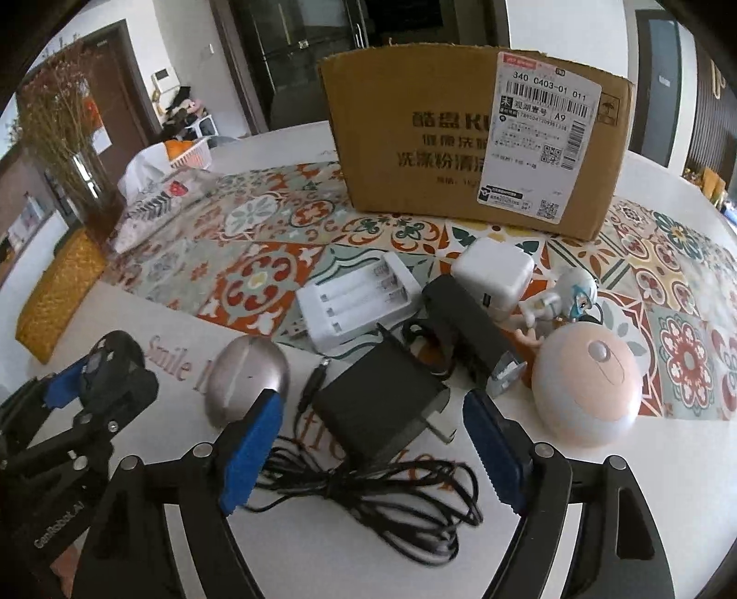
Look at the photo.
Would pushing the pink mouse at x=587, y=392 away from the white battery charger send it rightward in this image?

yes

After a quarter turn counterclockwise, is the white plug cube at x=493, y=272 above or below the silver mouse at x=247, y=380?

above

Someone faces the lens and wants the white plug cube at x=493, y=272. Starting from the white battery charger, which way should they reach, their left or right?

left

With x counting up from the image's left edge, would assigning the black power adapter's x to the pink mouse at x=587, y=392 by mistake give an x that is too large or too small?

too small

